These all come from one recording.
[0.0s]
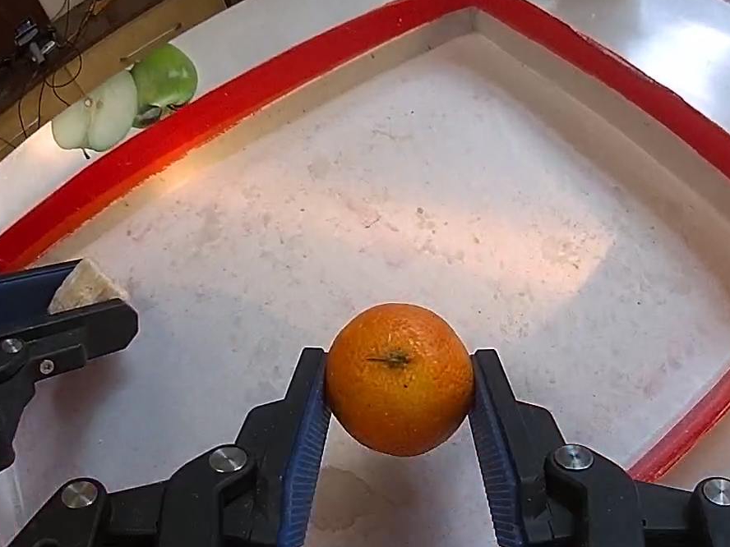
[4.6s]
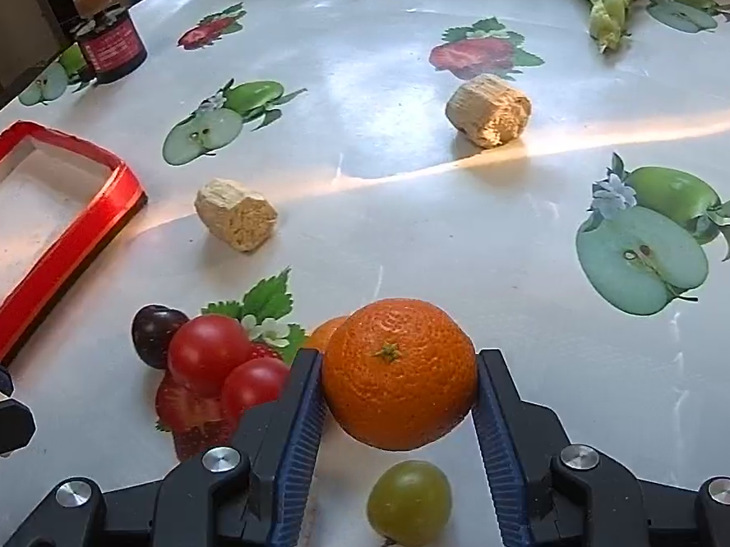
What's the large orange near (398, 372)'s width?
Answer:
3.6 centimeters
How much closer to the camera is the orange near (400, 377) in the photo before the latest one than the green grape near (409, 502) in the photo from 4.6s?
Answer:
3.1 centimeters
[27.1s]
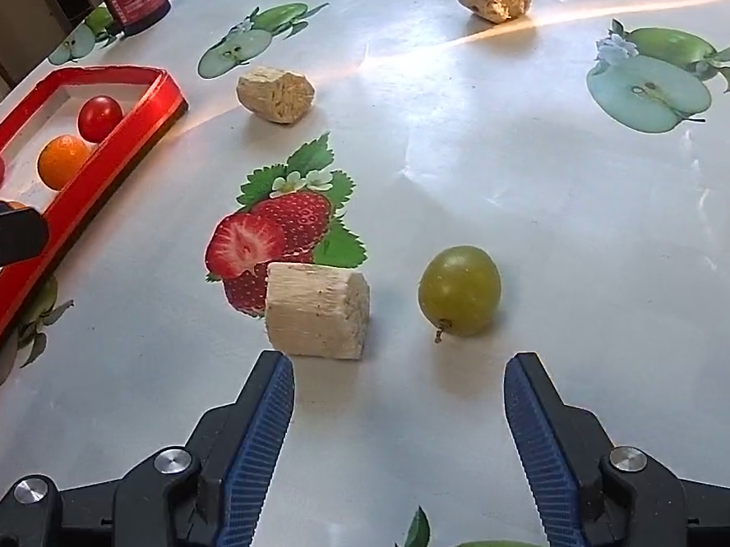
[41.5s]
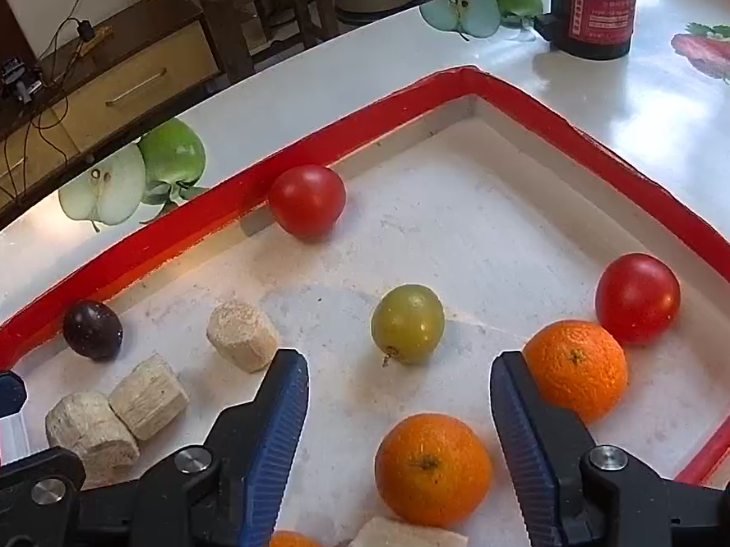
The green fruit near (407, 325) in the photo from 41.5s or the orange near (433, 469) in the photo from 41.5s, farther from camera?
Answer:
the green fruit
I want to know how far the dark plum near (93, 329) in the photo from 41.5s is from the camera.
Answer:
18.7 centimeters
